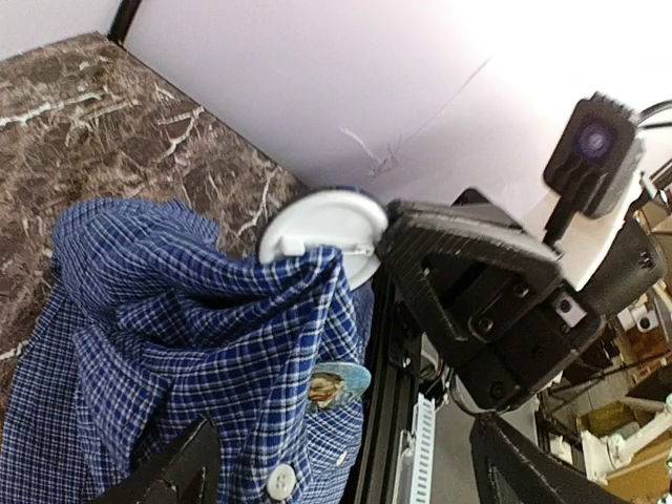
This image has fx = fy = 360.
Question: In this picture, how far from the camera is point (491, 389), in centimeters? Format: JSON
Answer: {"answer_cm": 13.9}

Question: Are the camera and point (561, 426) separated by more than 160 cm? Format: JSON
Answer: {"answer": false}

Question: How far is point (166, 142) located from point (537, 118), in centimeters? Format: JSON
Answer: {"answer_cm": 60.4}

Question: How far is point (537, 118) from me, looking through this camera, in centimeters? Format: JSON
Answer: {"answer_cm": 52.3}

